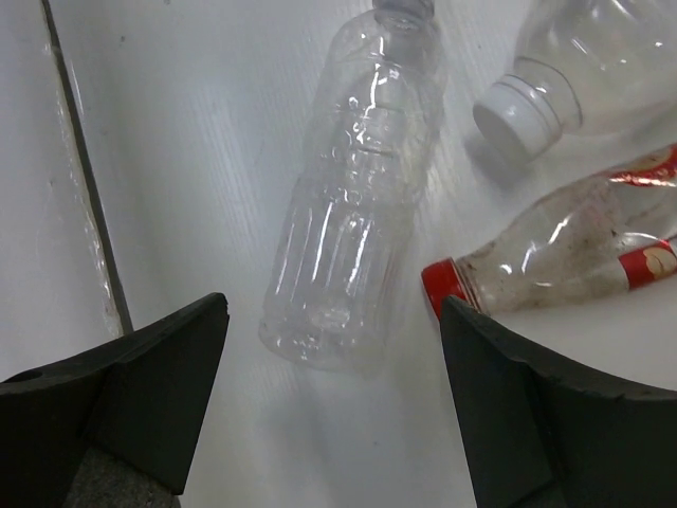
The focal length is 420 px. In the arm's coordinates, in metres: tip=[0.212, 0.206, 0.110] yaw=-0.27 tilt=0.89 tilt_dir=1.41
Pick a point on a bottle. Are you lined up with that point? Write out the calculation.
Bottle: at (372, 131)
Going straight down, the gripper lands at: (362, 285)
Error right in the picture ≈ 0.006 m
Error up in the picture ≈ 0.090 m
Picture right, in the arm's axes = (cos(yaw), sin(yaw)) = (cos(-0.27), sin(-0.27)) = (0.964, -0.267)
Picture up, in the arm's axes = (-sin(yaw), cos(yaw)) = (0.267, 0.964)
Move = error right × picture right + error up × picture up = 0.006 × (0.964, -0.267) + 0.090 × (0.267, 0.964) = (0.030, 0.085) m
Target = tip + move = (0.212, 0.206) + (0.030, 0.085) = (0.242, 0.291) m
Distance to move = √(0.030² + 0.085²) = 0.090 m
Lined up (within 0.02 m)? 0.090 ≥ 0.02, so no
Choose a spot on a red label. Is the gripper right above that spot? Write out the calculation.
Red label: at (654, 169)
Going straight down, the gripper lands at: (362, 285)
Error right in the picture ≈ 0.136 m
Error up in the picture ≈ 0.055 m
Picture right, in the arm's axes = (cos(yaw), sin(yaw)) = (cos(-0.27), sin(-0.27)) = (0.964, -0.267)
Picture up, in the arm's axes = (-sin(yaw), cos(yaw)) = (0.267, 0.964)
Move = error right × picture right + error up × picture up = 0.136 × (0.964, -0.267) + 0.055 × (0.267, 0.964) = (0.146, 0.017) m
Target = tip + move = (0.212, 0.206) + (0.146, 0.017) = (0.358, 0.223) m
Distance to move = √(0.146² + 0.017²) = 0.147 m
Lined up (within 0.02 m)? 0.147 ≥ 0.02, so no
